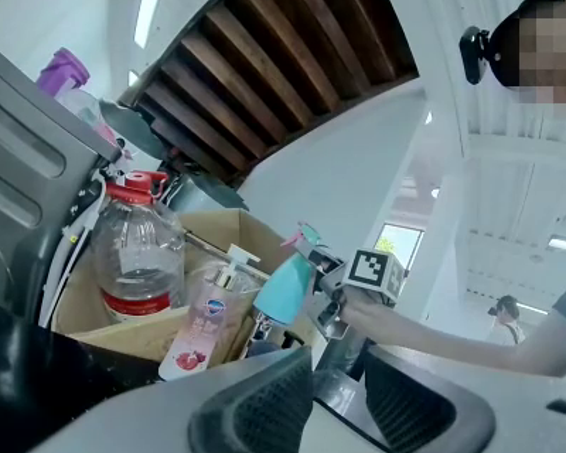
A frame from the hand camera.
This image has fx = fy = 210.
How far is the bottle at (283, 288) from where the picture was taken?
A. 145.9cm B. 39.3cm C. 75.7cm
B
what is distance of the point at (504, 231) to the camera
A. 196.5cm B. 414.8cm C. 93.1cm D. 875.5cm
A
Okay, how far behind the point at (307, 239) does the point at (514, 145) sit?
A. 65.1cm B. 31.4cm C. 93.7cm D. 45.2cm
A
How far does the camera sit from the point at (348, 395)?
A. 49.2cm B. 93.5cm
A
What is the depth value of the point at (450, 106)?
A. 60.4cm B. 114.0cm
B
For this image, determine the depth of the point at (409, 316).
A. 84.1cm B. 134.8cm C. 32.7cm D. 52.5cm
B
